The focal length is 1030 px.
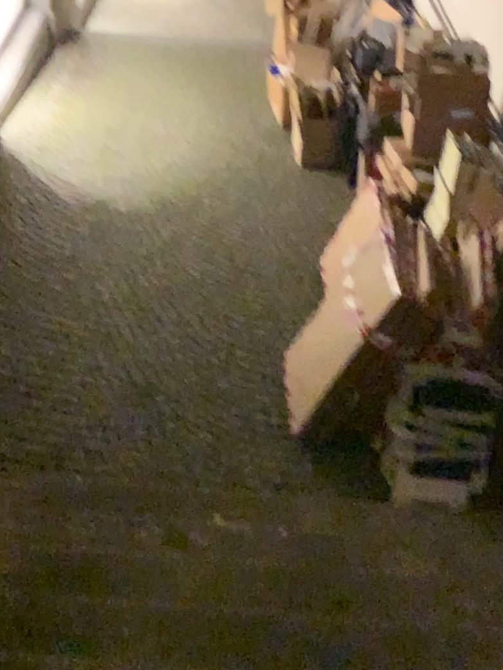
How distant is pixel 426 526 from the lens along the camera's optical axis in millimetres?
4084

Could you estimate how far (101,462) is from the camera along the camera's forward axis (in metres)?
4.32

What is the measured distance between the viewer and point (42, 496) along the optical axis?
3.96m

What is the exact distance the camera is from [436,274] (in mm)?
4373

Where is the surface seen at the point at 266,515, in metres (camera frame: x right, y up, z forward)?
(0.06, -0.69, 4.01)

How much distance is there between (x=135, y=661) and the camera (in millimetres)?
2809

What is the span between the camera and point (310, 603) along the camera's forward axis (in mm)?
3243

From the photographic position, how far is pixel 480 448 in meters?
4.21

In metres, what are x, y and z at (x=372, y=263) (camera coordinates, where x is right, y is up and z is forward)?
(0.55, 0.32, 4.66)

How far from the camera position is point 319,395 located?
4462mm

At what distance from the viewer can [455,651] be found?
3012mm

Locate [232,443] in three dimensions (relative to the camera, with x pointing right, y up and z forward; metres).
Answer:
(-0.08, -0.48, 4.60)
